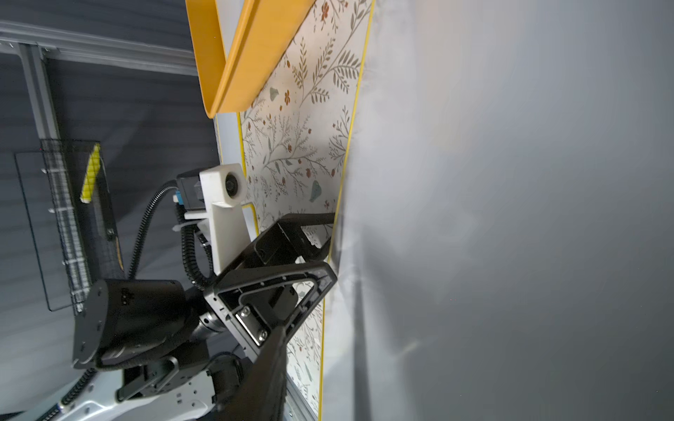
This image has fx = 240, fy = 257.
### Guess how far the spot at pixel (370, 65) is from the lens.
188 millimeters

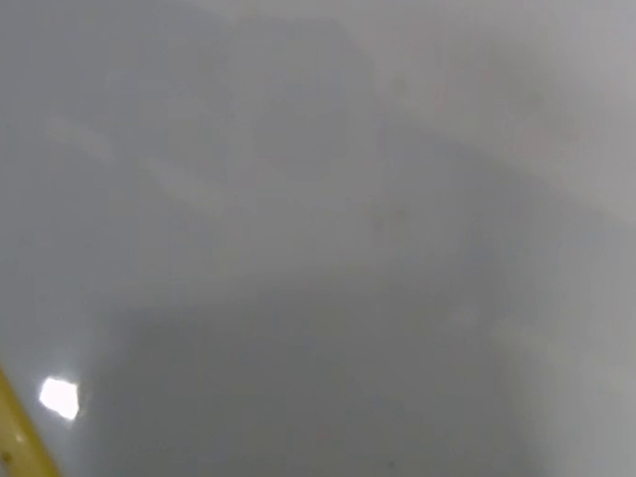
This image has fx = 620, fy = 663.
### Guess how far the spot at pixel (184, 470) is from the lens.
85 millimeters

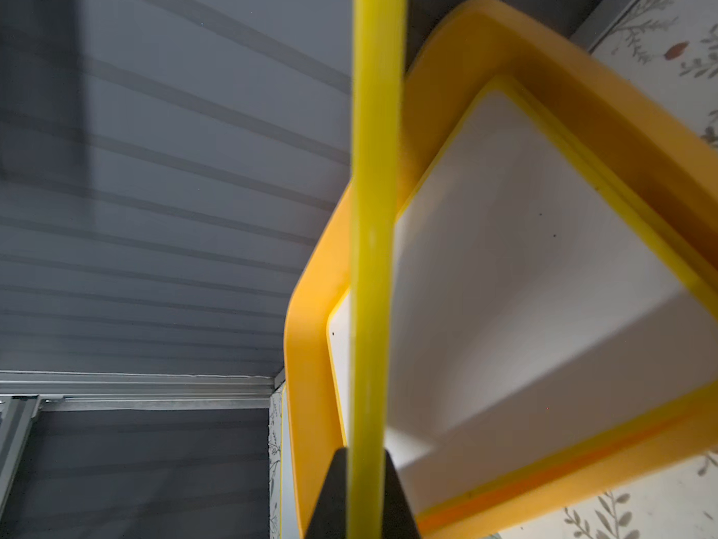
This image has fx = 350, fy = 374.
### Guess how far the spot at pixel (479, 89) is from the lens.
241 millimeters

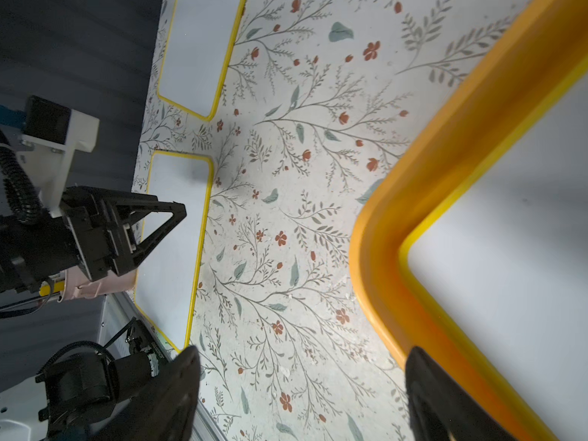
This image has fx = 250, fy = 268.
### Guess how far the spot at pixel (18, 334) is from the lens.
576 millimeters

